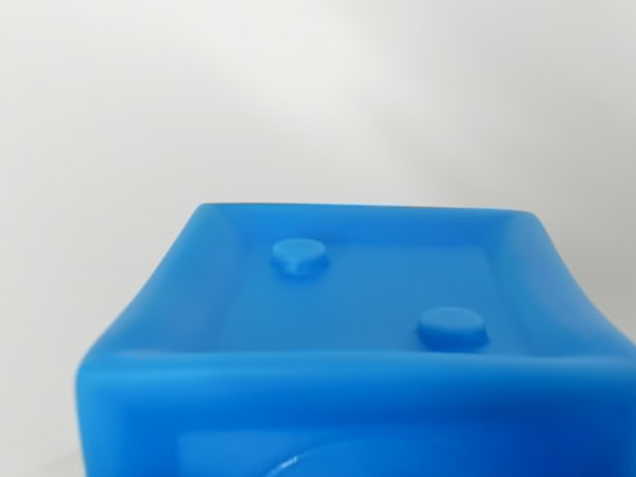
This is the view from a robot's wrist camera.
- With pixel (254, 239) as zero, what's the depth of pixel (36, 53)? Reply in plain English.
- It's 15.6 centimeters deeper.
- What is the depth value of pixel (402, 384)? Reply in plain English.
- Somewhere near 6.9 centimeters.
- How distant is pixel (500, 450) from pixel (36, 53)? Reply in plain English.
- I'd say 23.6 centimeters.
